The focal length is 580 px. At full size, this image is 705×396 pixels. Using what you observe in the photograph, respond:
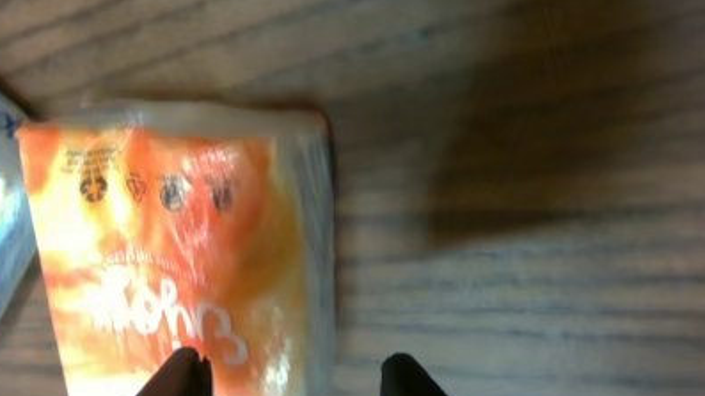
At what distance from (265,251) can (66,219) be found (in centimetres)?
3.5

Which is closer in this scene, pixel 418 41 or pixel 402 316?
pixel 418 41

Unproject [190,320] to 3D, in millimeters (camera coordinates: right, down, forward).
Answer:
(-28, 21, 98)

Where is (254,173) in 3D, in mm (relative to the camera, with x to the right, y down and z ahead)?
(-15, -4, 89)

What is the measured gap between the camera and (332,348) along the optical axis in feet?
0.41

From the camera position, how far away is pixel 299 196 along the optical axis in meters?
0.09

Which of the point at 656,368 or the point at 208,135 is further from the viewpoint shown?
the point at 656,368

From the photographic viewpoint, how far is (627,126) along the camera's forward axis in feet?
0.32

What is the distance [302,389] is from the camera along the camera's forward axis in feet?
0.35

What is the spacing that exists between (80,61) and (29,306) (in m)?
0.07

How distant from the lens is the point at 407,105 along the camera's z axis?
103 millimetres

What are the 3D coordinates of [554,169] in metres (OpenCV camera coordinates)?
(0.035, -0.005, 0.102)

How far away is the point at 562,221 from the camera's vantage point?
105mm

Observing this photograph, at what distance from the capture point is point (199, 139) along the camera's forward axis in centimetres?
8.9

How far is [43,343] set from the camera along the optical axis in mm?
148

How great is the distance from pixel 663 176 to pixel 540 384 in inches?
1.88

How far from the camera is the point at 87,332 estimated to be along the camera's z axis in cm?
10.4

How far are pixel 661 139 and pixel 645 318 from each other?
1.33 inches

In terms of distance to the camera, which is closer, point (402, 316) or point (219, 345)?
point (219, 345)

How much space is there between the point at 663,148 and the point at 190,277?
0.08 metres
